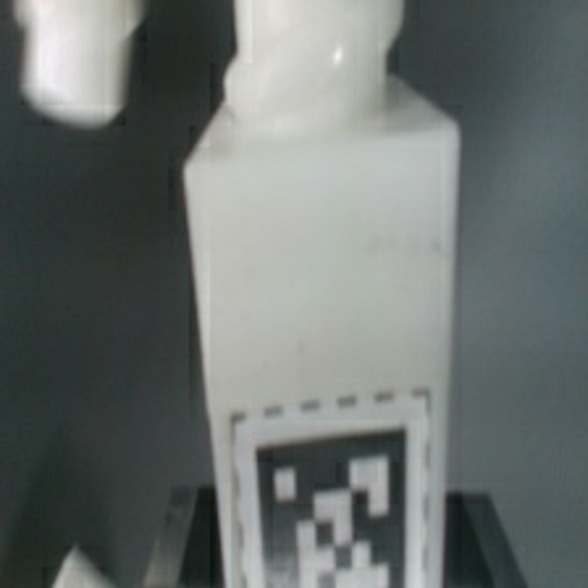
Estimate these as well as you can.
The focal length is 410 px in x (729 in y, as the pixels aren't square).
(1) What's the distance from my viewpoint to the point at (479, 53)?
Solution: about 11.6 cm
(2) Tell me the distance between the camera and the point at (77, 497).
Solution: about 15.4 cm
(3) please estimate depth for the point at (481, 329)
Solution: about 13.5 cm
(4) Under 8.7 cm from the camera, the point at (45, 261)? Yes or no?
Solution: no
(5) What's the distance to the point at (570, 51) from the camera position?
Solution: about 11.6 cm
